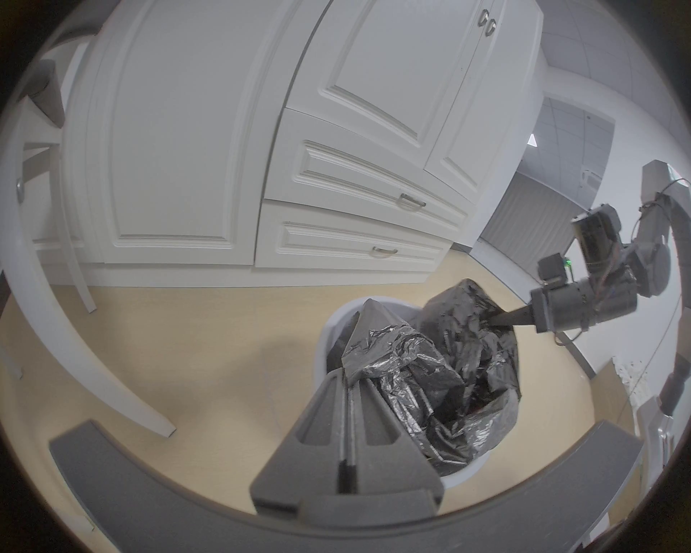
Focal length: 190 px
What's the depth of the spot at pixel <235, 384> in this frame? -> approximately 0.291 m
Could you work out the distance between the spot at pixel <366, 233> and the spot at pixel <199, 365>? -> approximately 0.526 m
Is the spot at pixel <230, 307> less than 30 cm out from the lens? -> no
